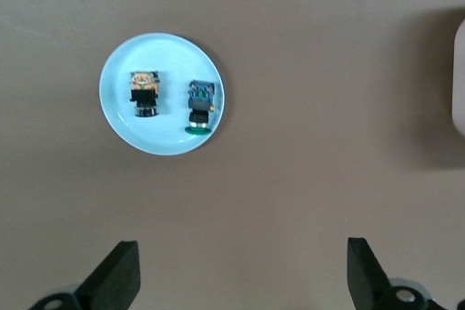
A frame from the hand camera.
The orange switch located at (145, 92) lies roughly 39.6 centimeters from the fingertips.
